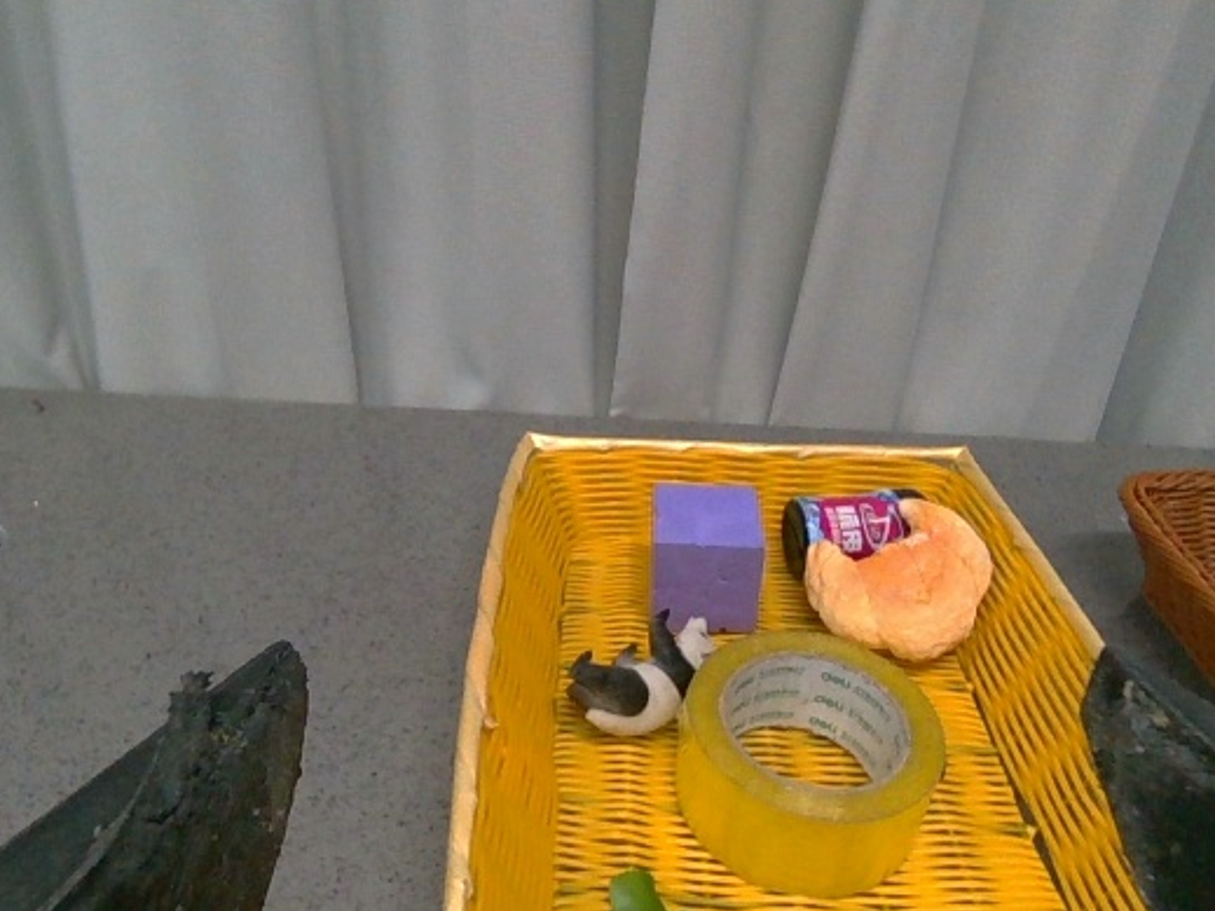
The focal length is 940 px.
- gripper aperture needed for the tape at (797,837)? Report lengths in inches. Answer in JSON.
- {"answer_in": 4.0}
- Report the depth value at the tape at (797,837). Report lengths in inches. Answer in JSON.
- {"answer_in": 14.2}
